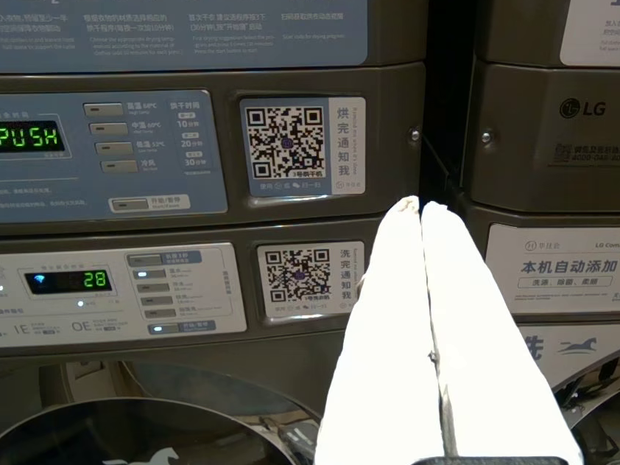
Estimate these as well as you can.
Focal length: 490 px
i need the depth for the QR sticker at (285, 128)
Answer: Roughly 0.40 m
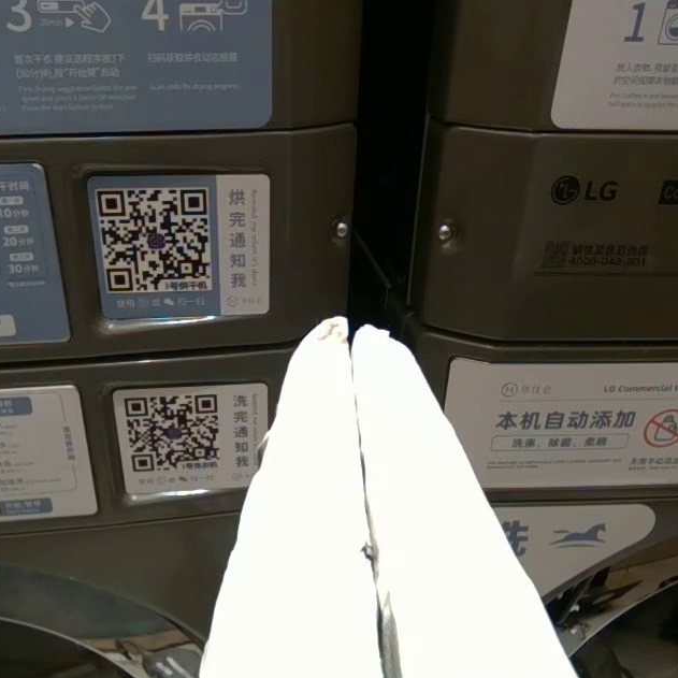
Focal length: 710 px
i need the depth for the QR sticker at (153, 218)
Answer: Roughly 0.40 m
